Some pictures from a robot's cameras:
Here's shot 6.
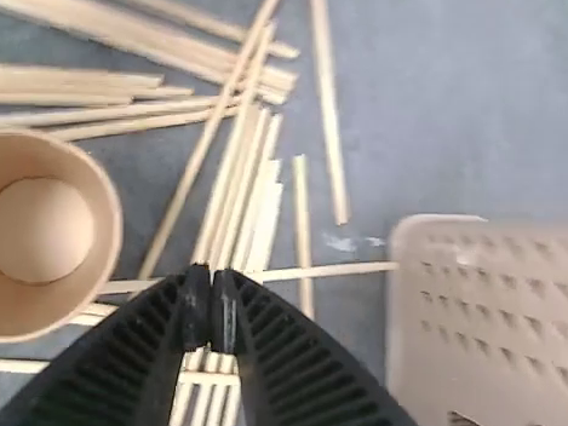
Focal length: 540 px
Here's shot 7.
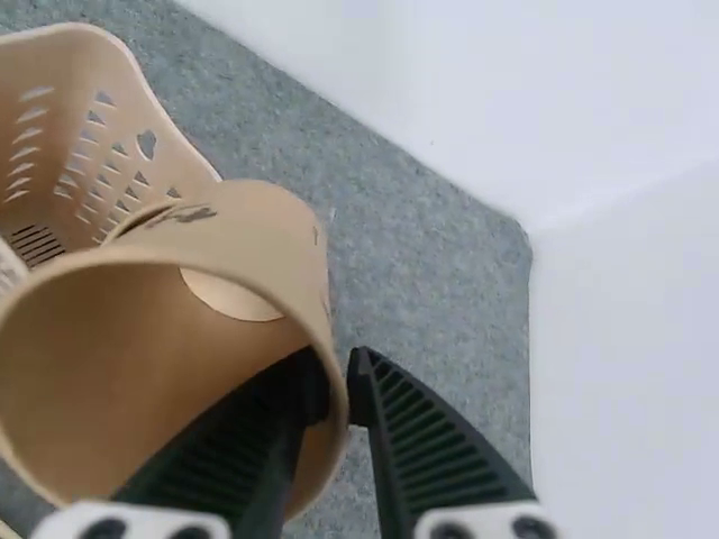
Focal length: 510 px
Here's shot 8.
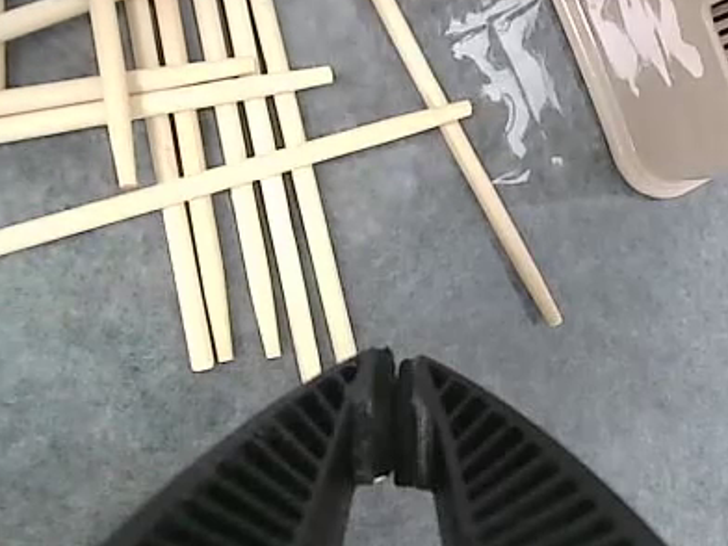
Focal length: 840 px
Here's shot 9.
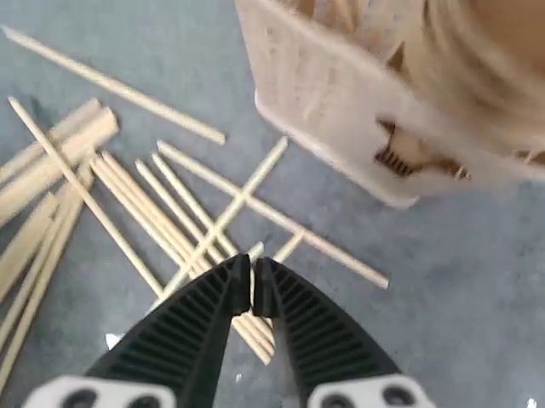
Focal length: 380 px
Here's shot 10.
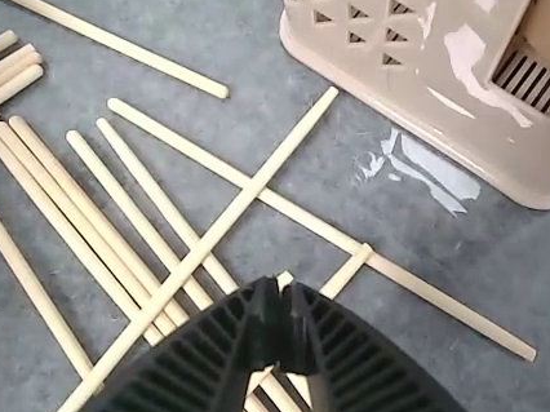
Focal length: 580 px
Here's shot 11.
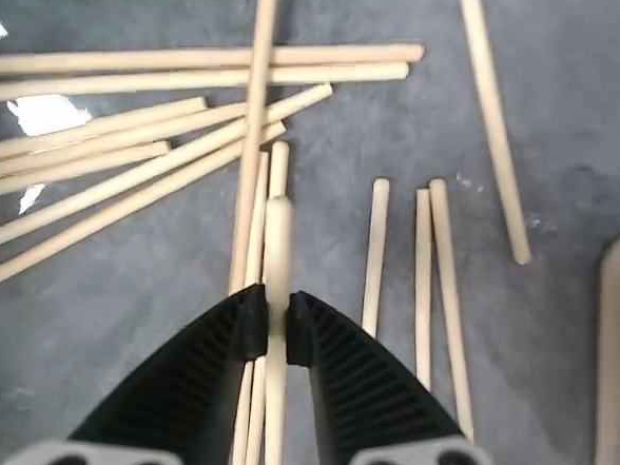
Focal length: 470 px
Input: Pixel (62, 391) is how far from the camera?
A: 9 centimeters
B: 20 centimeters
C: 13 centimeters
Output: B
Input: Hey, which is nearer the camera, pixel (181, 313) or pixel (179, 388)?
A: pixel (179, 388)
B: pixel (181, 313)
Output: A
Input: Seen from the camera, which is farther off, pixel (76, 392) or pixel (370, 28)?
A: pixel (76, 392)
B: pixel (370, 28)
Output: A
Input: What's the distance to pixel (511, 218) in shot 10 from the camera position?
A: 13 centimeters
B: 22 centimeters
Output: B
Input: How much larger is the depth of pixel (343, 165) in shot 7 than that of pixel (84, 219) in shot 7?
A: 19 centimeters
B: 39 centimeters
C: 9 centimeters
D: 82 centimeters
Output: A
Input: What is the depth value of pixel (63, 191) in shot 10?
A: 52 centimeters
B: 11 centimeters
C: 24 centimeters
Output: C
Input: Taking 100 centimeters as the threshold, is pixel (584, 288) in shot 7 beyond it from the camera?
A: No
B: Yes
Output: A
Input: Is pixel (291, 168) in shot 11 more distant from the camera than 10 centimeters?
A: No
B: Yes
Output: B
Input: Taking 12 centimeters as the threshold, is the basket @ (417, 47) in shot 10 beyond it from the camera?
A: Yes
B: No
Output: A
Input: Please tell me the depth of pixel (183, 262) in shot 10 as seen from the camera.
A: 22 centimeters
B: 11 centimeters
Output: A
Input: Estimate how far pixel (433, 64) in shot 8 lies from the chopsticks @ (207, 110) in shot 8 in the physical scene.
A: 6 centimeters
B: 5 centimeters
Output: A
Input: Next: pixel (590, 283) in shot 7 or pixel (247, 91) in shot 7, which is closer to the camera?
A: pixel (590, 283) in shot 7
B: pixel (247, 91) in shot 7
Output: B
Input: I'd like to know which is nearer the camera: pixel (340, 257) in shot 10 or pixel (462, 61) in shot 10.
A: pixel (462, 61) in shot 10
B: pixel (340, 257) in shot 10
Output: A
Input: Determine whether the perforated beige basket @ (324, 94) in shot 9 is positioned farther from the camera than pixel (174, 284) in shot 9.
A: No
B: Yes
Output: A
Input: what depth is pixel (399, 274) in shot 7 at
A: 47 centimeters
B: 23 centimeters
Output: A
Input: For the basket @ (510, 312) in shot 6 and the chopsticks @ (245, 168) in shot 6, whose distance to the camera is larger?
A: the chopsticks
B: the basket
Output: A
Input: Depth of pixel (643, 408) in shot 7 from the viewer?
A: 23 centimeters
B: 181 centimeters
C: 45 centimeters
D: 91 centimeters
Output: C
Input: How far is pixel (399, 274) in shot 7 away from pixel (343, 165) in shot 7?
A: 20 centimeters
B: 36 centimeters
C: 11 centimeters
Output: C
